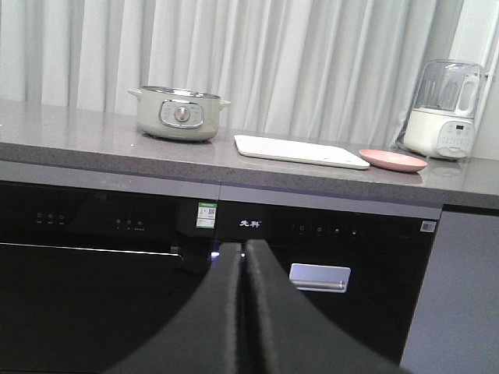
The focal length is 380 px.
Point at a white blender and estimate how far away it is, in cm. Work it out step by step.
Position in the image: (440, 125)
Edges: (436, 157), (451, 60)
Size in pixels = √((451 − 436)² + (157 − 60)²) = 98 px
True size ≈ 36.2 cm
Distance = focal length × true size ÷ size in pixels = 380 × 36.2 ÷ 98 = 140.4 cm
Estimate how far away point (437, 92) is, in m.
1.498
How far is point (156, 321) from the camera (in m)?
0.998
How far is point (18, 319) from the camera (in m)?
0.942
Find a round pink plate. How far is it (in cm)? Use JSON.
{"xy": [383, 159], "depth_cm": 112.5}
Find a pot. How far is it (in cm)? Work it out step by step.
Position in the image: (170, 113)
Edges: (138, 108), (219, 120)
Size in pixels = √((219 − 138)² + (120 − 108)²) = 82 px
True size ≈ 23.2 cm
Distance = focal length × true size ÷ size in pixels = 380 × 23.2 ÷ 82 = 107.5 cm
